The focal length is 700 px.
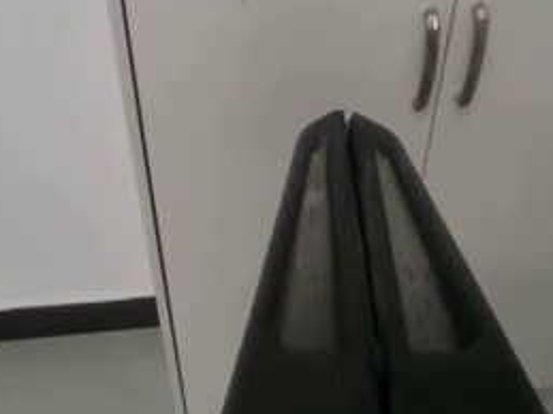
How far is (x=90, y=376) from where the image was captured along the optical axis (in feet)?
3.469

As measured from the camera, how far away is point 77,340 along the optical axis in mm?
1097

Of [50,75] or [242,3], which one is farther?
[50,75]

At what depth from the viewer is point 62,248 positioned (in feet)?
3.238

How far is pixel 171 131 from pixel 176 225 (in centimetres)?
9.9

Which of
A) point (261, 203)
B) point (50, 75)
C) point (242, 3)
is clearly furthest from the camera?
point (50, 75)

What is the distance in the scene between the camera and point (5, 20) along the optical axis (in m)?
0.741

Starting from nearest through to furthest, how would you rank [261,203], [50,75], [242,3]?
[242,3]
[261,203]
[50,75]

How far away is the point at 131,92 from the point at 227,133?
3.27 inches

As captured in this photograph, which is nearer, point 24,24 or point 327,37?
point 327,37

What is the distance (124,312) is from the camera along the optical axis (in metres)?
1.087

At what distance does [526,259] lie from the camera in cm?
71.3

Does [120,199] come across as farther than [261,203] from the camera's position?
Yes

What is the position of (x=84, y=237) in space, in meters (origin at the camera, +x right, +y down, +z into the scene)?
(-0.264, 0.042, 0.979)

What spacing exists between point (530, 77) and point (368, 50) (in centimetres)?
14.3

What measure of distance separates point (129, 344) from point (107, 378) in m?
0.061

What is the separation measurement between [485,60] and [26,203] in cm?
63.3

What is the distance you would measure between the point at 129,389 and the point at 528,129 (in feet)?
2.330

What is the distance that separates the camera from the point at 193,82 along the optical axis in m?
0.496

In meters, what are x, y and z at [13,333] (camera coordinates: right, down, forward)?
(-0.396, 0.191, 1.080)

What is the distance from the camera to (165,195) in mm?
566

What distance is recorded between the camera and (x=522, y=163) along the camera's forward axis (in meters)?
0.614

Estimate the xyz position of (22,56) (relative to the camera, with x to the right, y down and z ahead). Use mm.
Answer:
(-281, -167, 773)
